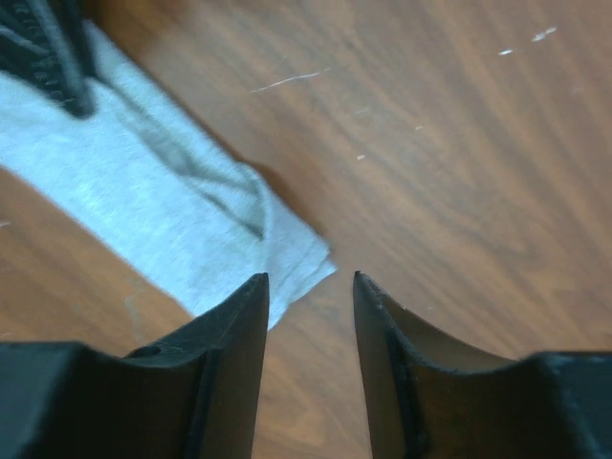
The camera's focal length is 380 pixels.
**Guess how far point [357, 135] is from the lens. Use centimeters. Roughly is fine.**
Relative to the camera, point [357, 135] sits at a depth of 22 cm.

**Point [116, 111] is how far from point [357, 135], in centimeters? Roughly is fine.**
The distance separating point [357, 135] and point [116, 111] is roughly 13 cm.

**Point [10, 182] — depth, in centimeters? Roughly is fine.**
The range from the camera to point [10, 182] is 22 cm.

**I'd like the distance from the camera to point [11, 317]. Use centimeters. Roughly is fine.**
Looking through the camera, point [11, 317] is about 24 cm away.

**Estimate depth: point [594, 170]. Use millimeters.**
The camera is separated from point [594, 170] by 230 mm.

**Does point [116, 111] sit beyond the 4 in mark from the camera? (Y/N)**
Y

